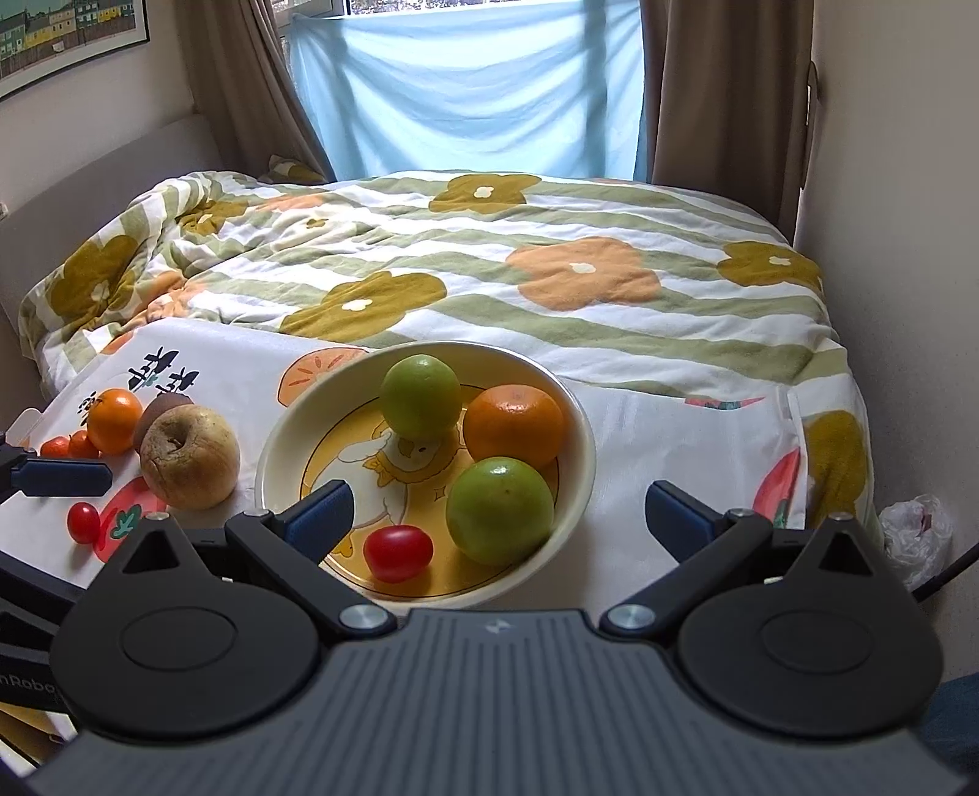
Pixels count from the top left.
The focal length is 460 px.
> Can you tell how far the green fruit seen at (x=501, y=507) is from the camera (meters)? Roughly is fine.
0.20m
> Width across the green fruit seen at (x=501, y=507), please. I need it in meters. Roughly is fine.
0.05m
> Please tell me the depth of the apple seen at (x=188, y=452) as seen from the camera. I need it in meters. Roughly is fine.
0.23m
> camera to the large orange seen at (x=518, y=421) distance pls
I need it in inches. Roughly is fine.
10in
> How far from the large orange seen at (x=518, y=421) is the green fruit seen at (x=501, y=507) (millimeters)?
56mm
